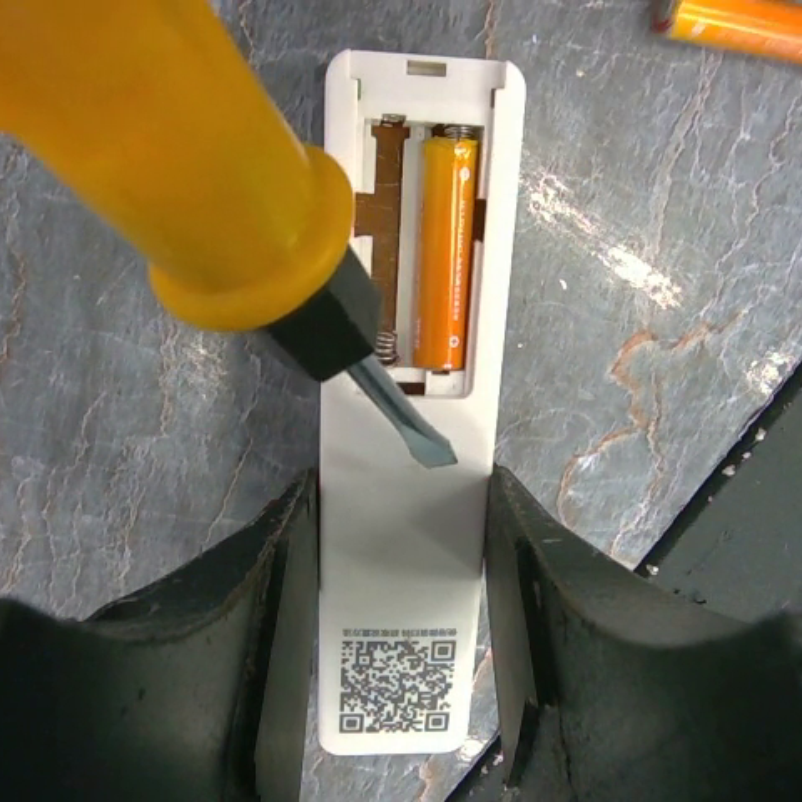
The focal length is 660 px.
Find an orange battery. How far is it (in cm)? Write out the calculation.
Position in the image: (450, 154)
Opposite edges: (440, 370), (452, 126)
Span in the image = sqrt((452 - 440)^2 + (370 - 126)^2) = 244 px
True span ≈ 4.4 cm
Depth = focal length * true span / span in the image = 660 * 4.4 / 244 = 11.9 cm
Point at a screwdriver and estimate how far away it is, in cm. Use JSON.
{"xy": [131, 96], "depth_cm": 4.2}
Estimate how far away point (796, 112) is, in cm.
14.4
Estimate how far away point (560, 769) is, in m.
0.071
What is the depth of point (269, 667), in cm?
8.0
